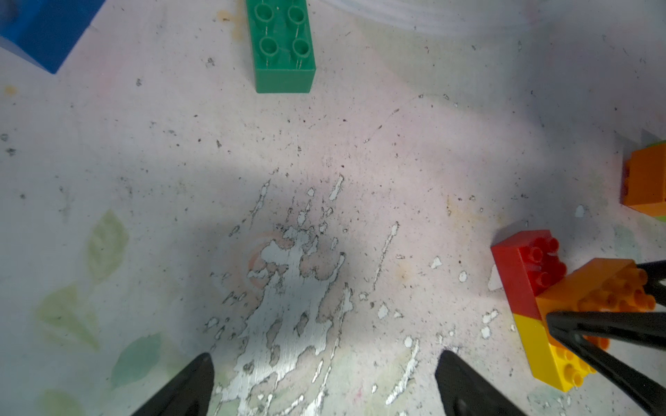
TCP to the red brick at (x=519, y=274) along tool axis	0.060 m.
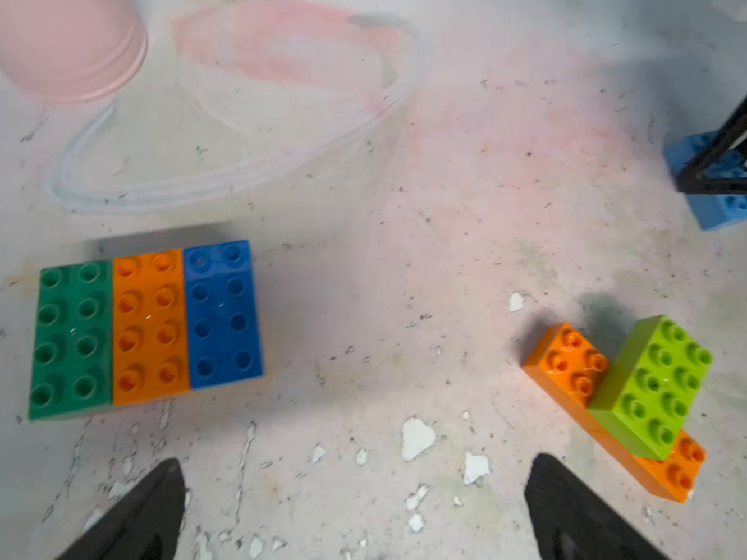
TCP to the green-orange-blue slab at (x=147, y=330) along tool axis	0.078 m.
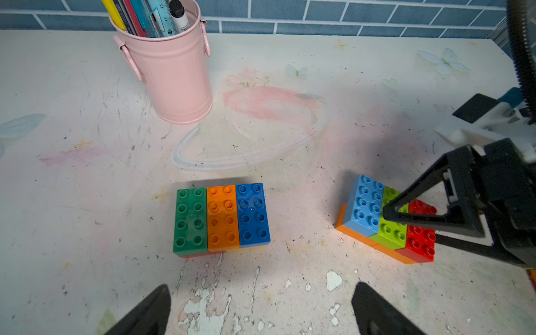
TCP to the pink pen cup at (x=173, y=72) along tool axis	0.192 m.
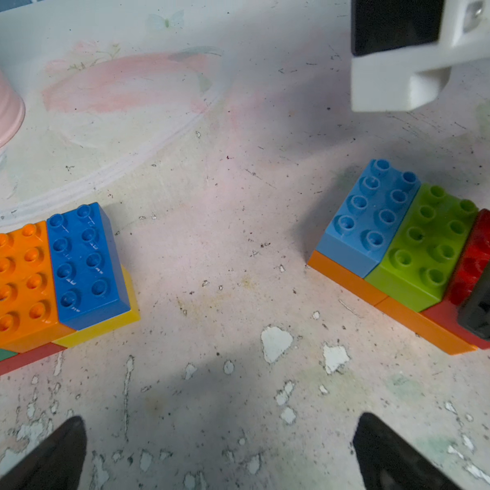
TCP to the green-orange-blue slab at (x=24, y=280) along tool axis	0.067 m.
